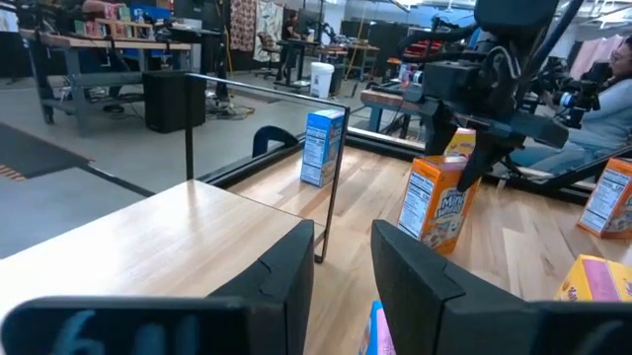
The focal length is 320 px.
1. Operator question: is the yellow cereal box seen at (597, 281) to the gripper's left in this view?
A) No
B) Yes
A
2. Compared with the jaws, is the orange cereal box seen at (435, 206) on the left or the right?
A) right
B) left
A
3. The yellow cereal box seen at (597, 281): still ahead of the fingertips after they advance 49 mm in the direction they face?
A) Yes
B) No
A
4. how far ahead of the gripper tips is the orange cereal box seen at (435, 206) along its axis
A) 453 mm
B) 243 mm
B
5. From the hand camera, give the yellow cereal box seen at (597, 281)'s vertical offset from the gripper centerline.
A) down: 67 mm
B) up: 67 mm
A
